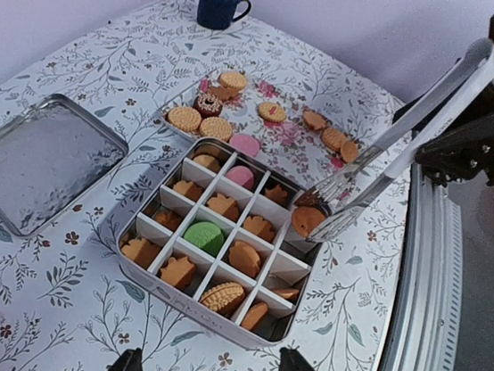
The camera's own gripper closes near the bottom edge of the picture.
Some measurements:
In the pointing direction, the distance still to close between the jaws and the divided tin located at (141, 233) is 0.198 m.
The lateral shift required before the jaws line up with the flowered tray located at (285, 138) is 0.115 m to the right.
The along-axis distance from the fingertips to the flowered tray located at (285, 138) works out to 0.396 m.
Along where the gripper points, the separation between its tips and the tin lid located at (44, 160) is 0.285 m.
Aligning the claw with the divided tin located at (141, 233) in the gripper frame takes 0.070 m to the left and 0.063 m down.
